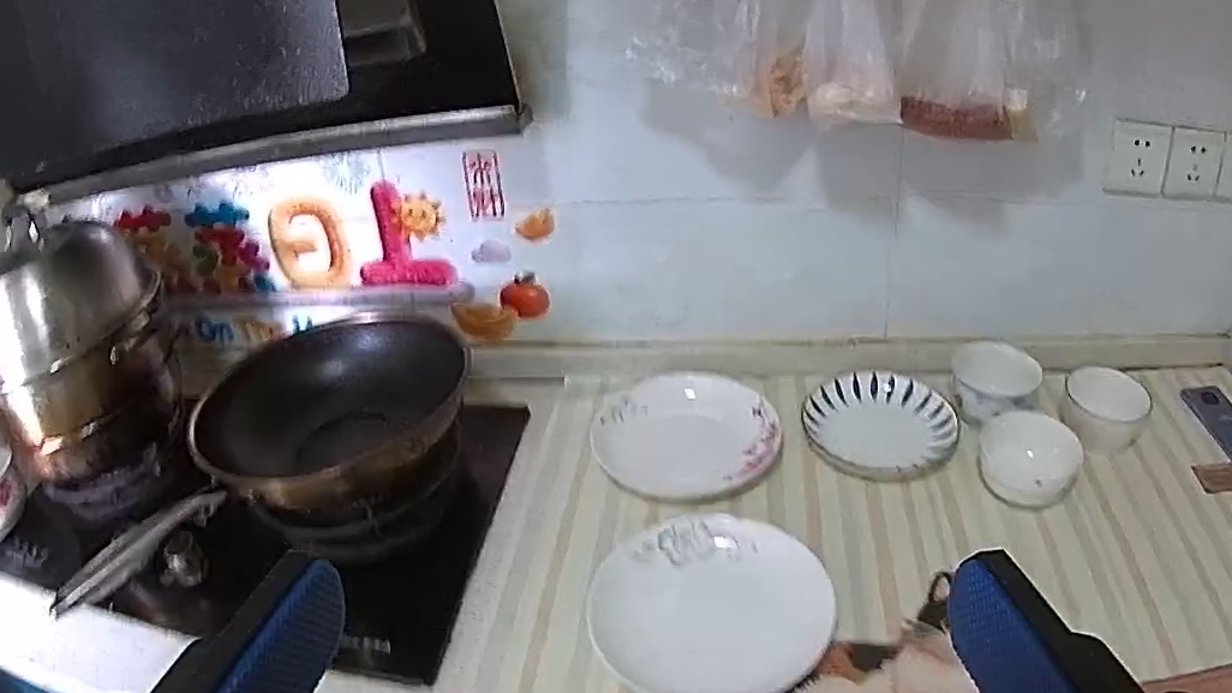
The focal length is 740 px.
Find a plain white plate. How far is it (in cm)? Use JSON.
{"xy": [709, 613], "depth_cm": 61.5}
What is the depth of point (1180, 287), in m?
0.793
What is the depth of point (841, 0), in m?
0.598
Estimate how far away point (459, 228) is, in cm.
85.5
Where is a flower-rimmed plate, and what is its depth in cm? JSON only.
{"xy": [685, 436], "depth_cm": 82.6}
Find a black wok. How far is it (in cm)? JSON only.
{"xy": [334, 406], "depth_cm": 77.5}
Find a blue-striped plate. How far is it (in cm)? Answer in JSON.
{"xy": [880, 422], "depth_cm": 82.0}
